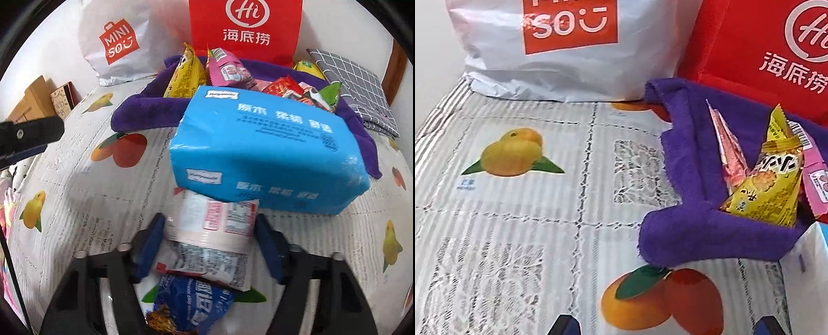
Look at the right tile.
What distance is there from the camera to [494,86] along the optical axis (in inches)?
12.86

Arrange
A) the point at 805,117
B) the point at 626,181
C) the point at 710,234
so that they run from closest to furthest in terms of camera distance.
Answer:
1. the point at 710,234
2. the point at 626,181
3. the point at 805,117

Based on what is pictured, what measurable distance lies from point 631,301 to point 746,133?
26.0 centimetres

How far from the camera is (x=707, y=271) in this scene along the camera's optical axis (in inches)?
8.36

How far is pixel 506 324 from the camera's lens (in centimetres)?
16.2

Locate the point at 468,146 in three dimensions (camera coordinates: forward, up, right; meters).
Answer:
(0.270, 0.025, -0.141)

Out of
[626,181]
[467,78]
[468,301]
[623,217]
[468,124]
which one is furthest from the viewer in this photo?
[467,78]

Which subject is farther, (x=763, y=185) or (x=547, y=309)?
(x=763, y=185)

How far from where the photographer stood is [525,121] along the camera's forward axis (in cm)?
30.8

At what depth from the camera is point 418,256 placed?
18.4 centimetres

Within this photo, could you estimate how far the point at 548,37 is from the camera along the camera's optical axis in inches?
11.23

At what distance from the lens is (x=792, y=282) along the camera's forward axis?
0.656ft

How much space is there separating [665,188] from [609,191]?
4.9cm

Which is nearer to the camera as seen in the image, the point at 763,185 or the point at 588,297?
the point at 588,297

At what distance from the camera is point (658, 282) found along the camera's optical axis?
0.199m

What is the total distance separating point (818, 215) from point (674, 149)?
0.430 feet

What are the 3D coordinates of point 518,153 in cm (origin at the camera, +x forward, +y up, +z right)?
(27.3, 1.6, -9.1)

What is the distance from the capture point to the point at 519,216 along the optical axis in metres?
0.223

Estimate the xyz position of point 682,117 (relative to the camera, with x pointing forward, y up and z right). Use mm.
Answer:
(301, 50, 57)

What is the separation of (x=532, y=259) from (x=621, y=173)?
4.23 inches

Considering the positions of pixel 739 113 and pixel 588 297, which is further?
pixel 739 113

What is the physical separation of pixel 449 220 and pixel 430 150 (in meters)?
0.093

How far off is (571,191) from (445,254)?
0.108 meters
